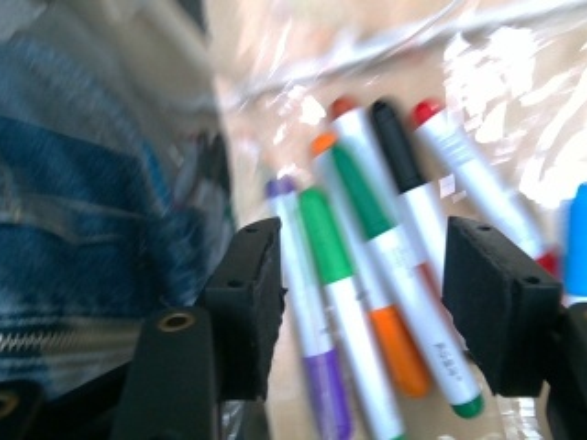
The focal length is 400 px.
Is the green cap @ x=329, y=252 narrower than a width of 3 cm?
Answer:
yes
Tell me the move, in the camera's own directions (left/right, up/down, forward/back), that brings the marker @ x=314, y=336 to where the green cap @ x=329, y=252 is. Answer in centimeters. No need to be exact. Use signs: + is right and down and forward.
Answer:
1, -4, 0
